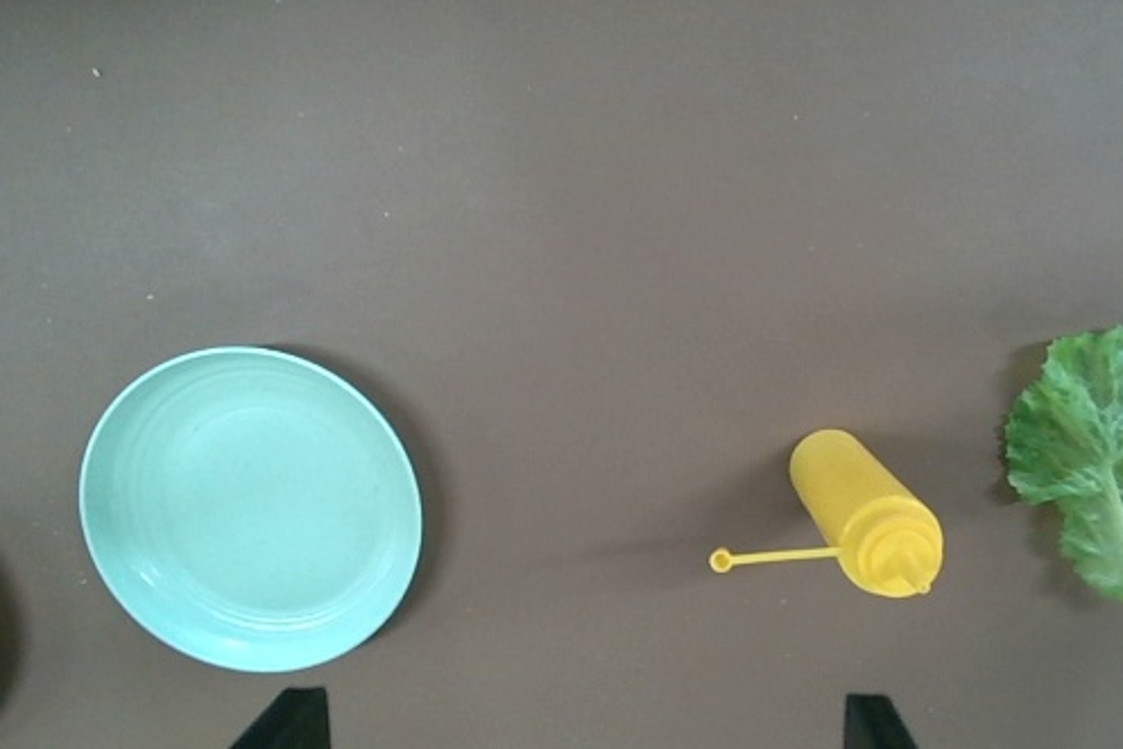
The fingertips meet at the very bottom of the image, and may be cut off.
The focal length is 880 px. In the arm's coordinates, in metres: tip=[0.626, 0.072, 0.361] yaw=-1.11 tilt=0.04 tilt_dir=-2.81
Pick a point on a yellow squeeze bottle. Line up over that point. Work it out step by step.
Yellow squeeze bottle: pixel (881, 532)
Spot straight below the gripper: (632, 398)
Gap right in the picture: about 0.112 m
Gap up in the picture: about -0.038 m
Picture right, in the arm's axes = (cos(yaw), sin(yaw)) = (cos(-1.11), sin(-1.11)) = (0.445, -0.896)
Picture up, in the arm's axes = (-sin(yaw), cos(yaw)) = (0.896, 0.445)
Move = gap right * picture right + gap up * picture up = 0.112 * (0.445, -0.896) + (-0.038) * (0.896, 0.445) = (0.016, -0.117) m
Goal = tip + move = (0.626, 0.072) + (0.016, -0.117) = (0.642, -0.045) m
Distance to move = sqrt(0.016^2 + (-0.117)^2) = 0.118 m
Already lined up (within 0.02 m)? 0.118 >= 0.02, so no
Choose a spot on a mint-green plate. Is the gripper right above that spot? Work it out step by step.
Mint-green plate: pixel (247, 492)
Spot straight below the gripper: (632, 398)
Gap right in the picture: about -0.232 m
Gap up in the picture: about -0.054 m
Picture right, in the arm's axes = (cos(yaw), sin(yaw)) = (cos(-1.11), sin(-1.11)) = (0.445, -0.896)
Picture up, in the arm's axes = (-sin(yaw), cos(yaw)) = (0.896, 0.445)
Move = gap right * picture right + gap up * picture up = -0.232 * (0.445, -0.896) + (-0.054) * (0.896, 0.445) = (-0.152, 0.184) m
Goal = tip + move = (0.626, 0.072) + (-0.152, 0.184) = (0.474, 0.256) m
Distance to move = sqrt((-0.152)^2 + 0.184^2) = 0.239 m
Lined up (within 0.02 m)? 0.239 >= 0.02, so no
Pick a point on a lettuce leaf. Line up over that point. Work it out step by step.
Lettuce leaf: pixel (1096, 431)
Spot straight below the gripper: (632, 398)
Gap right in the picture: about 0.270 m
Gap up in the picture: about -0.019 m
Picture right, in the arm's axes = (cos(yaw), sin(yaw)) = (cos(-1.11), sin(-1.11)) = (0.445, -0.896)
Picture up, in the arm's axes = (-sin(yaw), cos(yaw)) = (0.896, 0.445)
Move = gap right * picture right + gap up * picture up = 0.270 * (0.445, -0.896) + (-0.019) * (0.896, 0.445) = (0.103, -0.250) m
Goal = tip + move = (0.626, 0.072) + (0.103, -0.250) = (0.729, -0.178) m
Distance to move = sqrt(0.103^2 + (-0.250)^2) = 0.270 m
Already lined up (within 0.02 m)? 0.270 >= 0.02, so no
